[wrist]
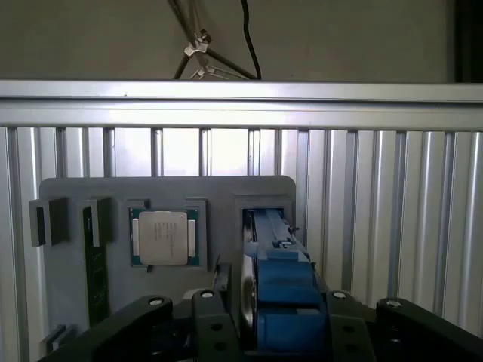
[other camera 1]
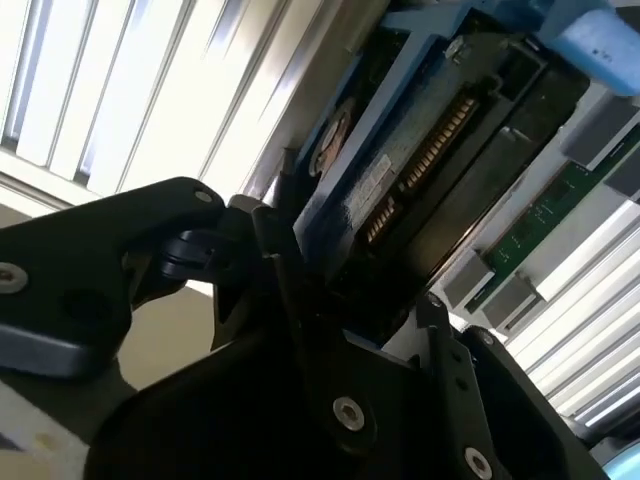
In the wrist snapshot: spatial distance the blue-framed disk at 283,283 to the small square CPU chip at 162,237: 14.6 centimeters.
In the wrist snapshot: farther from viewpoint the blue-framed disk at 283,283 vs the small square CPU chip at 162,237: The small square CPU chip.
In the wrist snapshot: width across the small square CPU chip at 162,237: 3.8 centimeters.
